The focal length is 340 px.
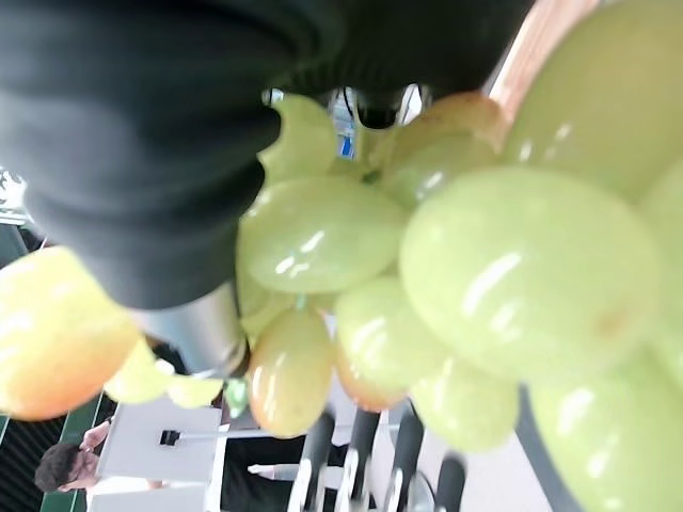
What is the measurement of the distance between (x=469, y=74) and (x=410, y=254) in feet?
0.16

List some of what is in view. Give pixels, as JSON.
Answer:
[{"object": "berries", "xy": [512, 268]}]

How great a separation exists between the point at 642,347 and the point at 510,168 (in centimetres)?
4.3

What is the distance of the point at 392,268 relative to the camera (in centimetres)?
8.4

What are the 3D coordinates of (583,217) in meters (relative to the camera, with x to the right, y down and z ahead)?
(0.042, -0.009, 0.055)

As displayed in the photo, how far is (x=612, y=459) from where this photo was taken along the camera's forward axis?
63mm

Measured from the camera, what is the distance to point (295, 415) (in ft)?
0.34

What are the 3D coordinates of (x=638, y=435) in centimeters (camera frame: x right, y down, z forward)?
(5.7, 3.0, 6.1)

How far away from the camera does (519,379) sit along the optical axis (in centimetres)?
6.5

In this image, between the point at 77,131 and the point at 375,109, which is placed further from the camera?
the point at 375,109

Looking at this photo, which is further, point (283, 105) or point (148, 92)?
point (283, 105)

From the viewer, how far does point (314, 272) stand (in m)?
0.08

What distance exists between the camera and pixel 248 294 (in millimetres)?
89

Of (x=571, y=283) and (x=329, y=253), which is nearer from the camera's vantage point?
(x=571, y=283)

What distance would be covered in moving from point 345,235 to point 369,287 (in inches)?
0.63

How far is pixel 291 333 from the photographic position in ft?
0.33

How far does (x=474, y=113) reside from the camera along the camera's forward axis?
0.276 ft

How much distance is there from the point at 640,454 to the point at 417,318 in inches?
1.82
